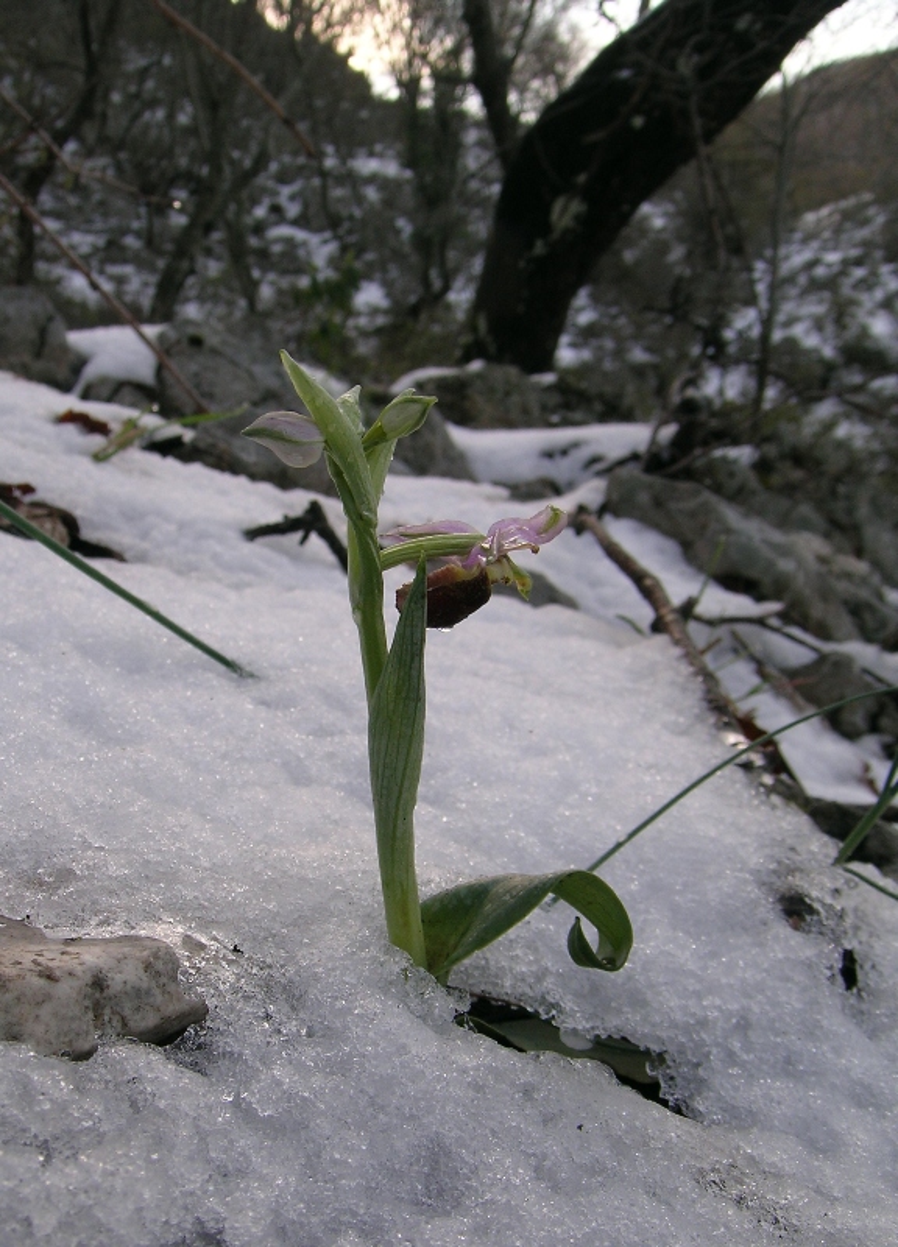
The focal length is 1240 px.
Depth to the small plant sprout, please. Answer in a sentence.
It's roughly 25.0 centimeters from the lens.

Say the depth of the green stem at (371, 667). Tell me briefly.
Maybe 26.0 centimeters.

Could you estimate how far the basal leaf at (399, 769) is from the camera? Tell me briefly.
Roughly 25.7 centimeters.

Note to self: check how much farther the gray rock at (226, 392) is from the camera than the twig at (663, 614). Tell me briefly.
By about 28.1 centimeters.

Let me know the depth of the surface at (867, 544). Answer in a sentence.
It's roughly 99.0 centimeters from the lens.

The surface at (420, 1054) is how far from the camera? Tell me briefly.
Roughly 24.2 centimeters from the viewpoint.

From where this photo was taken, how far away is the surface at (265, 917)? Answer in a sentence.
It's roughly 26.8 centimeters from the lens.

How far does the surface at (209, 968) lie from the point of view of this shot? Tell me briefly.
25.2 centimeters, roughly.

